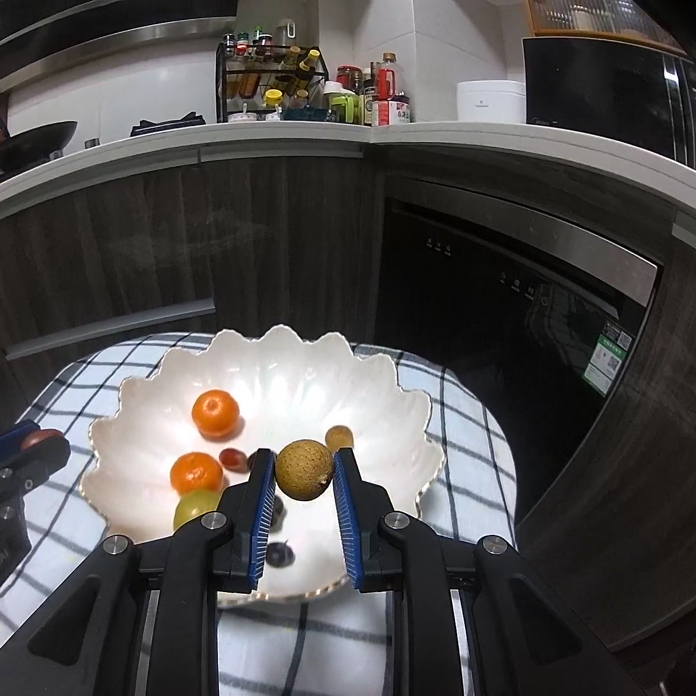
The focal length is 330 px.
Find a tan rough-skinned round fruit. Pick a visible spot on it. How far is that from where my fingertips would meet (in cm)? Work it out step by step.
Where the fingertips would meet: pixel (306, 460), depth: about 12.9 cm
Tan rough-skinned round fruit: pixel (303, 470), depth: about 11.2 cm
Ahead = object depth - fingertip depth = 11.2 - 12.9 = -1.7 cm
Right of the fingertips: about -0.1 cm
Down from the fingertips: about -0.1 cm
Total distance = sqrt(ahead^2 + right^2 + down^2) = sqrt((-1.7)^2 + (-0.1)^2 + (-0.1)^2) = 1.7 cm
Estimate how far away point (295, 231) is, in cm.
69.4
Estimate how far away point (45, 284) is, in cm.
55.4
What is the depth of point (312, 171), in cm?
62.4
